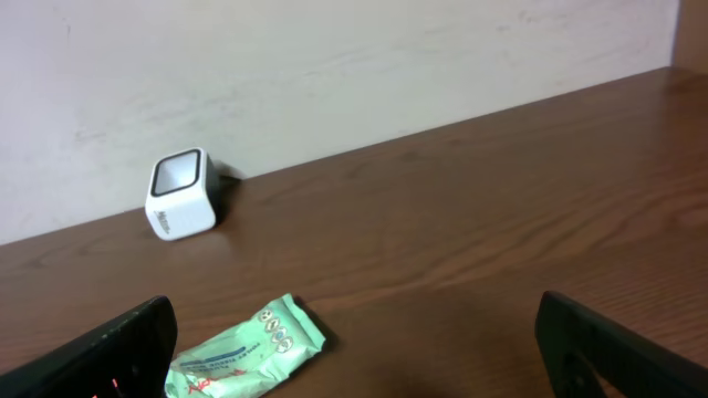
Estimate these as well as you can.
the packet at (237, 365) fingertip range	8.3 inches
